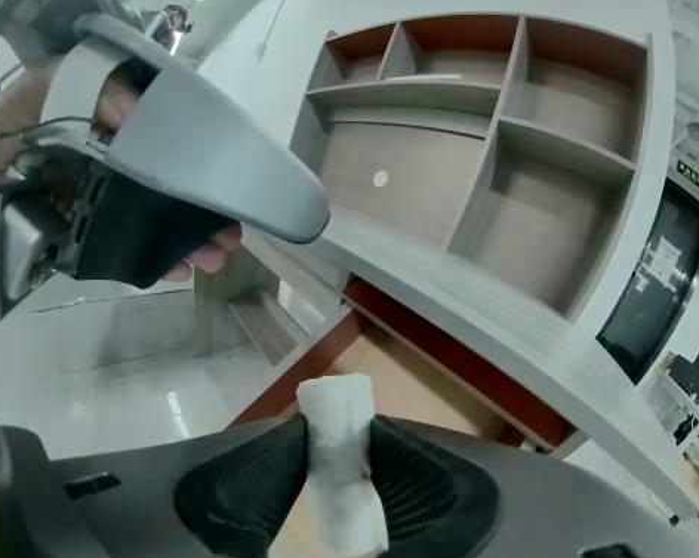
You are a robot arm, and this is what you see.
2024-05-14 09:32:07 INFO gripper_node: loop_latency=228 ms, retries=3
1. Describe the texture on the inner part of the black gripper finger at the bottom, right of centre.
Fine ridges or a grid
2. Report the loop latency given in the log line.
The loop latency is 228 ms.
3. how far away is the point at column 353, row 432 from the small white wad at column 339, row 452
1.1 centimeters
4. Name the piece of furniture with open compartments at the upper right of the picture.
A shelving unit
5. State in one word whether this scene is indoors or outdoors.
Indoors
